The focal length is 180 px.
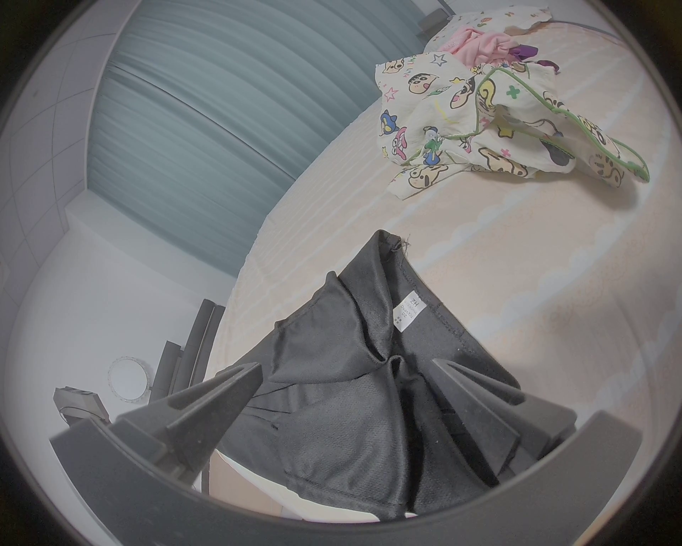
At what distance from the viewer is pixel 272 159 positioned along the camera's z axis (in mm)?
1318

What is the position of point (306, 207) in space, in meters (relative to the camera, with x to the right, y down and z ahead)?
(-0.112, -0.210, 0.561)

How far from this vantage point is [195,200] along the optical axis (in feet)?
4.876

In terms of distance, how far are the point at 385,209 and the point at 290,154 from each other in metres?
1.449

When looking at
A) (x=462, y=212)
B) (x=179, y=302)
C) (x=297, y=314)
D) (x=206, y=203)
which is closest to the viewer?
(x=462, y=212)

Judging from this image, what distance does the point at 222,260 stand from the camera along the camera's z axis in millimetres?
2126

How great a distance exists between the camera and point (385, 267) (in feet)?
0.608

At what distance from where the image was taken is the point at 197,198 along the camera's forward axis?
4.830ft

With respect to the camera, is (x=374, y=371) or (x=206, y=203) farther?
(x=206, y=203)

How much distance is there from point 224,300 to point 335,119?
7.631 feet

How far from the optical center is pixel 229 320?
66.0 centimetres

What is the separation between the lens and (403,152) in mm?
226

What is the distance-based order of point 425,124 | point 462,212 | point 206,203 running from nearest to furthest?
point 462,212, point 425,124, point 206,203

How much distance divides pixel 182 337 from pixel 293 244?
2188 millimetres

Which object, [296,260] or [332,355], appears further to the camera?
[296,260]

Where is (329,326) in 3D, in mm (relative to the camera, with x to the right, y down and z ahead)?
(-13, 58, 196)

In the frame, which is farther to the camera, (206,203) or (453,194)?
(206,203)

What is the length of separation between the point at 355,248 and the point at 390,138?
19.4cm

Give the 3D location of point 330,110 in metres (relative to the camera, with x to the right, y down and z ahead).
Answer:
(-0.081, -1.181, 1.071)

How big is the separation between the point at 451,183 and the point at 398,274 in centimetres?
12.2

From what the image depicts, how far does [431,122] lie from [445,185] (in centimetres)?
8.1

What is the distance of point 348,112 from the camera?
3.571 ft

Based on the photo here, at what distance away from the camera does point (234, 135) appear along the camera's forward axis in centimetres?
112.8
